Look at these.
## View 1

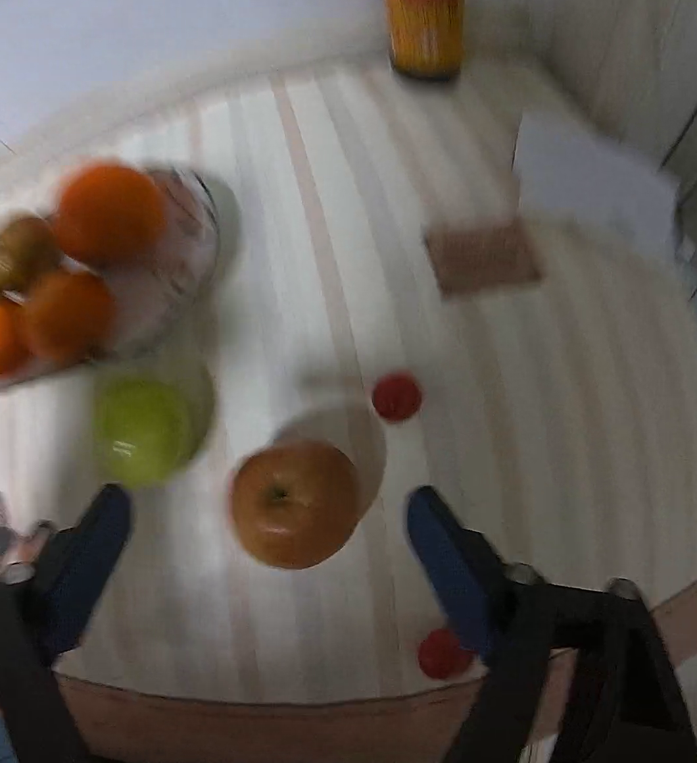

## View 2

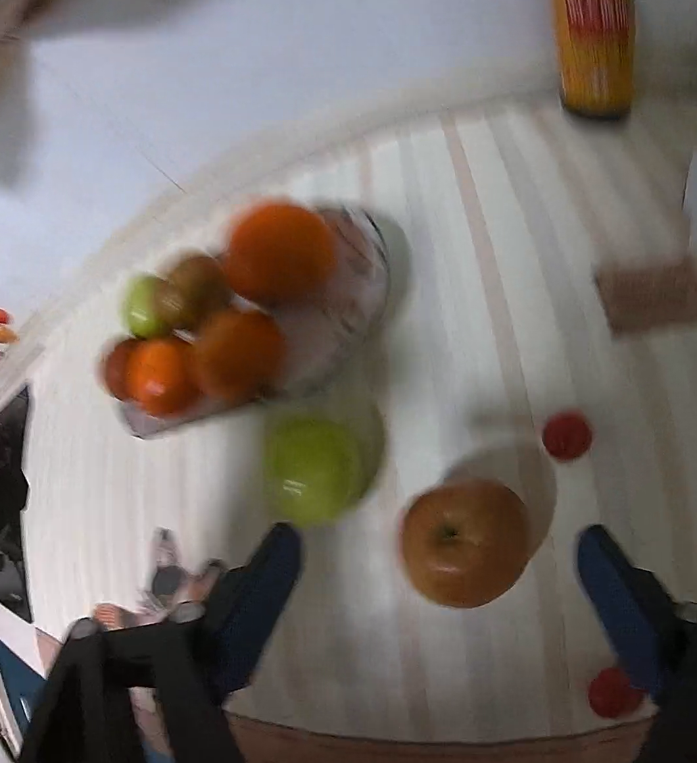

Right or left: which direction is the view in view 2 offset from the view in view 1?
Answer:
Left
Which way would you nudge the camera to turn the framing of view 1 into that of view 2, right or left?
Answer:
Left
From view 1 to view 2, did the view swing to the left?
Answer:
Yes
